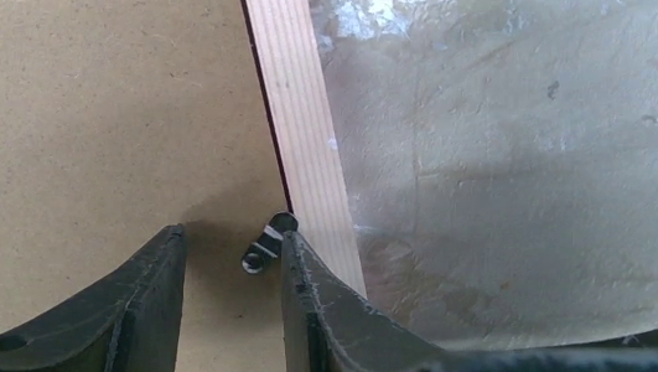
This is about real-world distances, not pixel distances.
Prompt: Give me the direct distance from point (x=610, y=170) to point (x=4, y=103). Reply in plain English.
Response: The distance separating point (x=610, y=170) and point (x=4, y=103) is roughly 18.1 centimetres.

Prompt: Give me the direct distance from point (x=429, y=53) to point (x=493, y=192). Reply in plain English.
Response: The distance separating point (x=429, y=53) and point (x=493, y=192) is roughly 4.8 centimetres.

Prompt: Give me the direct distance from point (x=471, y=179) to point (x=320, y=123). Reply in plain English.
Response: The distance separating point (x=471, y=179) and point (x=320, y=123) is roughly 5.2 centimetres.

